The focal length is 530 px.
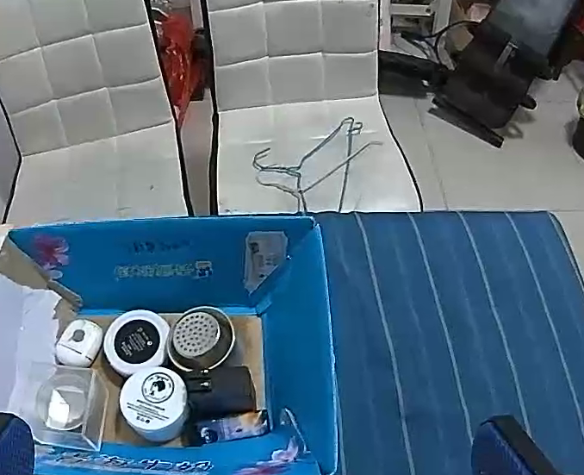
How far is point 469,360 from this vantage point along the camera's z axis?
1.744 ft

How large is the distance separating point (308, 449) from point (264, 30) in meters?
0.941

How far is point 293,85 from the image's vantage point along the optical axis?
1206mm

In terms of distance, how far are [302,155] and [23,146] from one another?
667 mm

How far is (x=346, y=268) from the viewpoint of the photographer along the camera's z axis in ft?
1.966

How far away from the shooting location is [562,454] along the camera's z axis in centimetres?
46.4

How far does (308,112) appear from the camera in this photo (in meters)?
1.217

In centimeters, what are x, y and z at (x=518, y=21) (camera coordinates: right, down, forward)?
(79.0, -74.4, 160.6)

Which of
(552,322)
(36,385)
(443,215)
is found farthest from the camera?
(443,215)

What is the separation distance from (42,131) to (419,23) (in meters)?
1.666

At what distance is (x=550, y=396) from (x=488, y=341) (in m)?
0.094

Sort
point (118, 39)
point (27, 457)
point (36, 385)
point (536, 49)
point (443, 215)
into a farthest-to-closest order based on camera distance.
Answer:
point (536, 49)
point (118, 39)
point (443, 215)
point (36, 385)
point (27, 457)

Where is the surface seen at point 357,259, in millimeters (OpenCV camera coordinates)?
(76, 25, 607)

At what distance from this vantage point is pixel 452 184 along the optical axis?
1.656 m

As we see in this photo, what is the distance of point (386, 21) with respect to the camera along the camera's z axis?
195.7cm

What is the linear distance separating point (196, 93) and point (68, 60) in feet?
2.809

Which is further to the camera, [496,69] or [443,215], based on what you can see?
[496,69]

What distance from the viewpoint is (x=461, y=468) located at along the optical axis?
0.462 metres

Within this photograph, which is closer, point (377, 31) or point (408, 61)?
point (377, 31)

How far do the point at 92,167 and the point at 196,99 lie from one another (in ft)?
2.663

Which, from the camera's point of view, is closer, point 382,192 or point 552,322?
point 552,322

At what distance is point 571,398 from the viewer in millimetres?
501

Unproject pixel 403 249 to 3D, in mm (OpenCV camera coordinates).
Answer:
(132, 13, 616)
